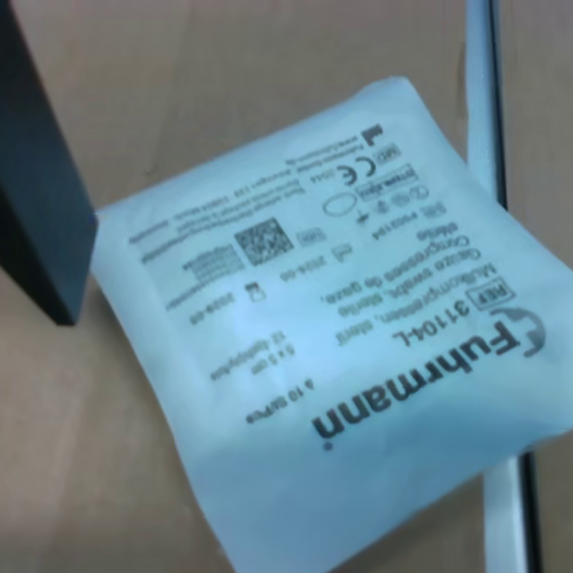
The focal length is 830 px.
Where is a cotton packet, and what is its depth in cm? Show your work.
Location: (358, 342)
Endpoints: (167, 420), (511, 216)
Size in pixels = √((511 - 167)² + (420 - 216)²) = 400 px
Physical size ≈ 7.1 cm
Distance = focal length · physical size / size in pixels = 830 · 7.1 / 400 = 14.7 cm
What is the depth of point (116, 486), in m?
0.151
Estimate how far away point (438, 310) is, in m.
0.138
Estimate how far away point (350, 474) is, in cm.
12.3
